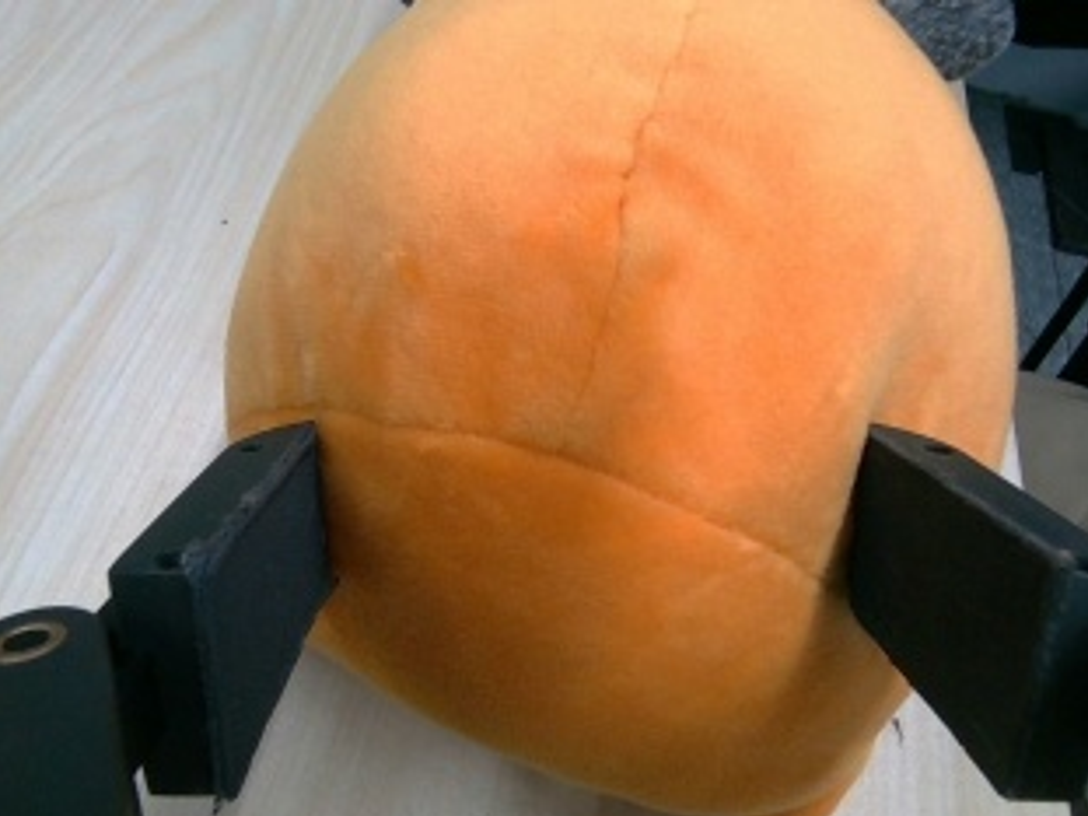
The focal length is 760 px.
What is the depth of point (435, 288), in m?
0.079
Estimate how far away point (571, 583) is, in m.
0.078
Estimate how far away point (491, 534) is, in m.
0.080
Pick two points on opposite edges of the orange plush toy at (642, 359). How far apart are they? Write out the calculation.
Real size ≈ 7.4 cm
Opposite edges: (272, 211), (860, 446)
Size in the image = √((860 − 272)² + (446 − 211)²) = 633 px
